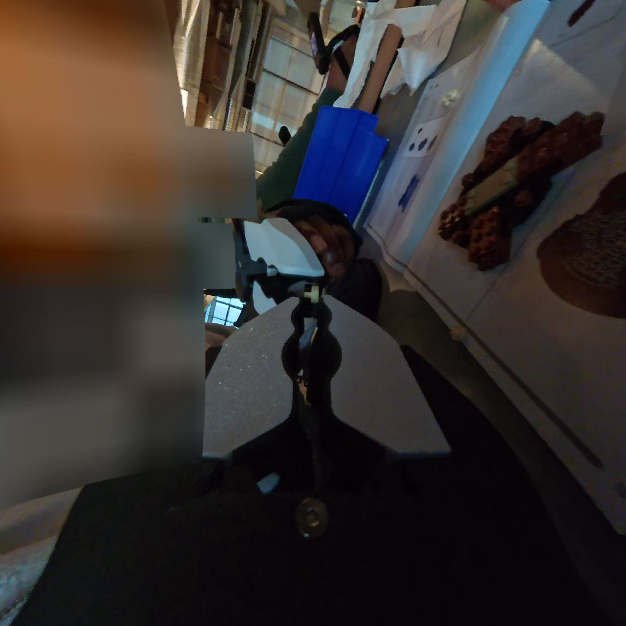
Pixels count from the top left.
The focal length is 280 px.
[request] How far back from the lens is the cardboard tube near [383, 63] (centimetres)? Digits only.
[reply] 58.3
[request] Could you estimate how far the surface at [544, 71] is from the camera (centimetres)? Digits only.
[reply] 15.6
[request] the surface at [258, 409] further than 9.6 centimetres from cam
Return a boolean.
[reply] False
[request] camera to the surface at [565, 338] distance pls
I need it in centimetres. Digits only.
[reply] 10.0
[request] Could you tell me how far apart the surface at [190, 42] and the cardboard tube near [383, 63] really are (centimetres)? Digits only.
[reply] 466.7
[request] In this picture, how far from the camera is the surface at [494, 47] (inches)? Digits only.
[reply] 7.6
